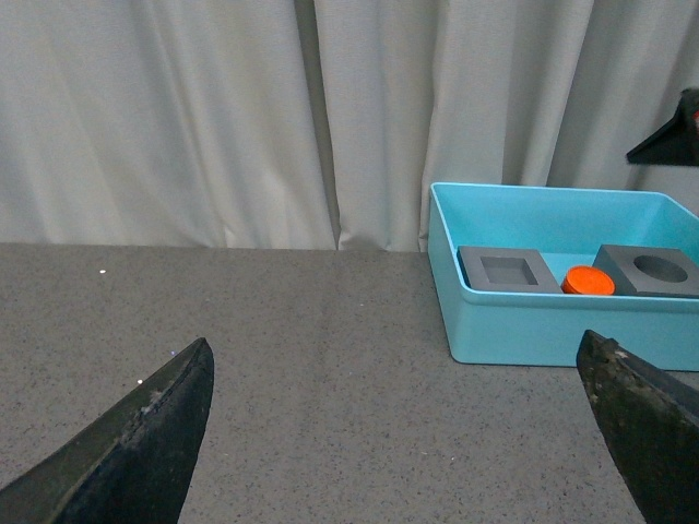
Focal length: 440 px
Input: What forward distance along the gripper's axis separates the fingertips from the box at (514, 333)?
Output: 0.253 metres
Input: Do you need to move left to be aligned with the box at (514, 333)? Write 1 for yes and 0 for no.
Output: 0
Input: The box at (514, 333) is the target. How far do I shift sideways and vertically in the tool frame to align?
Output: right 0.151 metres, down 0.197 metres
